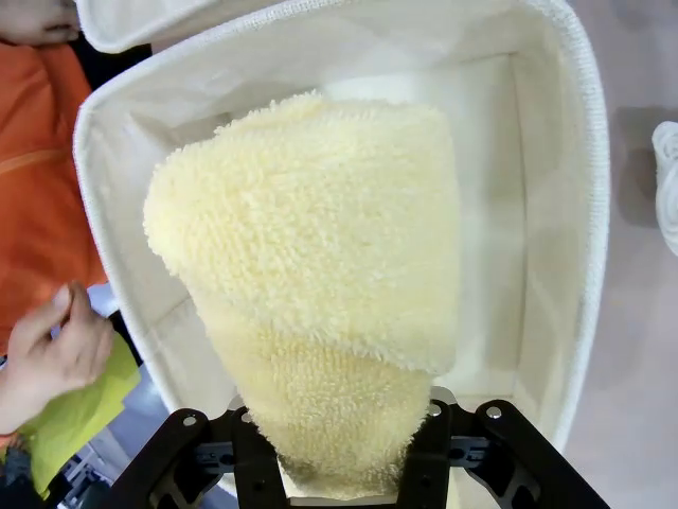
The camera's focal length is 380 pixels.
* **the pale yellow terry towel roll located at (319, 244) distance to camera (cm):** 7.1
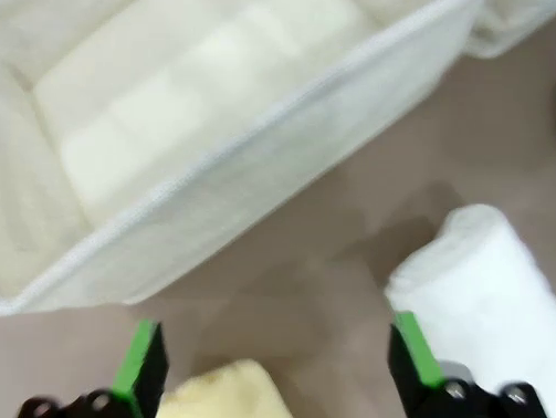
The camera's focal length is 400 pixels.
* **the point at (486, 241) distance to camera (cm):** 18.2
